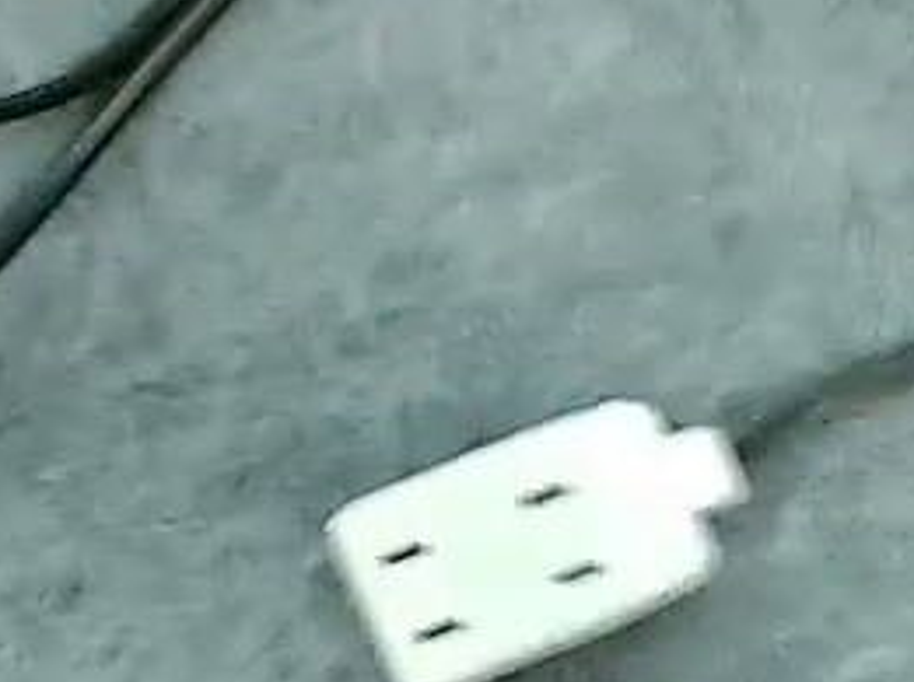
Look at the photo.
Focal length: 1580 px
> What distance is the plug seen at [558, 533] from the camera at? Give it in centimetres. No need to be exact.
22 centimetres
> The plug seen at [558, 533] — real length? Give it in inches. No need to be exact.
2 inches
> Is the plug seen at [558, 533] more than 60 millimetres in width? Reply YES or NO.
NO
